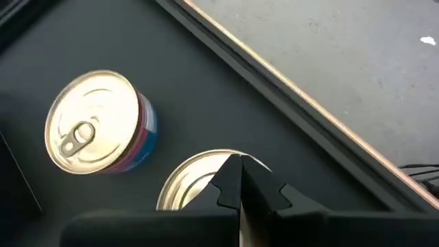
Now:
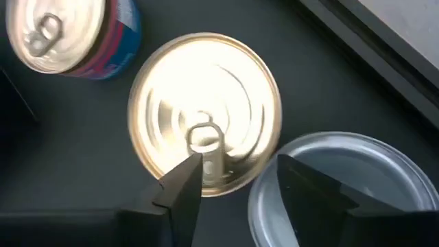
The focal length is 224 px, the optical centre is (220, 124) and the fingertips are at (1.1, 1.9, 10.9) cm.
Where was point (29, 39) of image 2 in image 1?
[62, 141]
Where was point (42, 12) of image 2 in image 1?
[78, 120]
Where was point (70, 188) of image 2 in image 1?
out of view
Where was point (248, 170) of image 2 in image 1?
out of view
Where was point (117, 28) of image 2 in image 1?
[143, 134]
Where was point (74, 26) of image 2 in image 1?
[106, 133]
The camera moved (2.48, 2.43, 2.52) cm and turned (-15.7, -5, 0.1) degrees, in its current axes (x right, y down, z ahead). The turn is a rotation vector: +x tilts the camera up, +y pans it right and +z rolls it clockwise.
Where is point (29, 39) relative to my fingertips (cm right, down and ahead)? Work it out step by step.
Match in image 1: (62, 141)
Lens distortion: small
With the camera's turn undone = (62, 141) rotated by (15.7, 5, -0.1) degrees = (87, 80)
Shift in x = 87 - 29 = 58 px
Pixels from centre = 87 - 220 = -133 px
Depth = (focal length · move right - pixels from centre · move ahead) / shift = (224 · 2.48 - (-133) · 2.52) / 58 = (555.52 - (-335.16)) / 58 = 890.68 / 58 = 15.4 cm
Right of the camera ≈ -13.3 cm
Down from the camera ≈ -5.9 cm
Offset = (right, down, depth) - fingertips = (-13.3, -5.9, 15.4) - (1.1, 1.9, 10.9) = (-14.4, -7.8, 4.5) cm
Between the fingers? no
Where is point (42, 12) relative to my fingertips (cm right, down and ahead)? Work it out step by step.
Match in image 1: (78, 120)
Lens distortion: small
With the camera's turn undone = (78, 120) rotated by (15.7, 5, -0.1) degrees = (99, 59)
Shift in x = 99 - 42 = 57 px
Pixels from centre = 99 - 220 = -121 px
Depth = (focal length · move right - pixels from centre · move ahead) / shift = (224 · 2.48 - (-121) · 2.52) / 57 = (555.52 - (-304.92)) / 57 = 860.44 / 57 = 15.1 cm
Right of the camera ≈ -12.2 cm
Down from the camera ≈ -7.7 cm
Offset = (right, down, depth) - fingertips = (-12.2, -7.7, 15.1) - (1.1, 1.9, 10.9) = (-13.3, -9.6, 4.2) cm
Between the fingers? no
